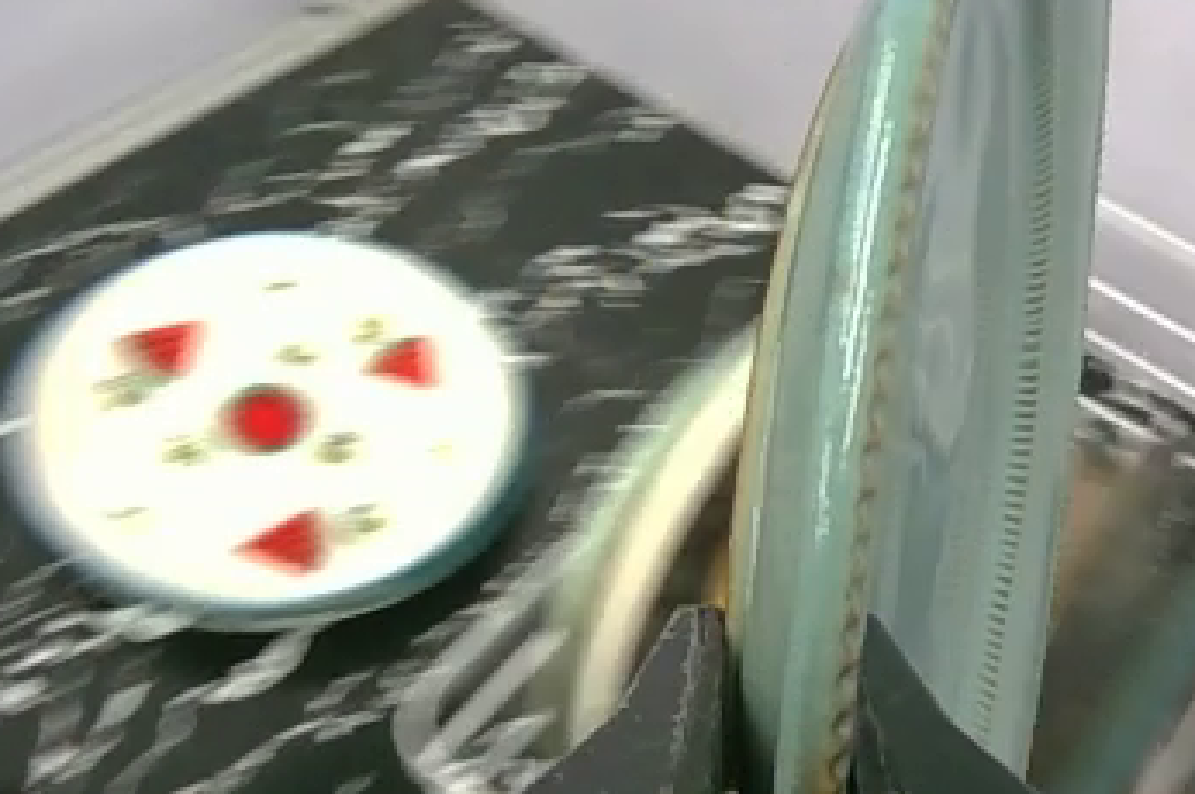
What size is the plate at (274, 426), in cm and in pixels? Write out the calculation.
True size: about 20.8 cm
Edges: (15, 429), (526, 429)
Size in pixels = 526 - 15 = 511 px
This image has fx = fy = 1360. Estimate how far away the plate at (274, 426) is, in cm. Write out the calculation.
Depth = focal length * true size / size in pixels = 1360 * 20.8 / 511 = 55.4 cm
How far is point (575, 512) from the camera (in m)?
0.614
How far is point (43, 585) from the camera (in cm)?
54.8
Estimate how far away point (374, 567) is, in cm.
55.1
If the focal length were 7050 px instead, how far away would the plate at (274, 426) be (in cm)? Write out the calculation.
Depth = focal length * true size / size in pixels = 7050 * 20.8 / 511 = 287.0 cm
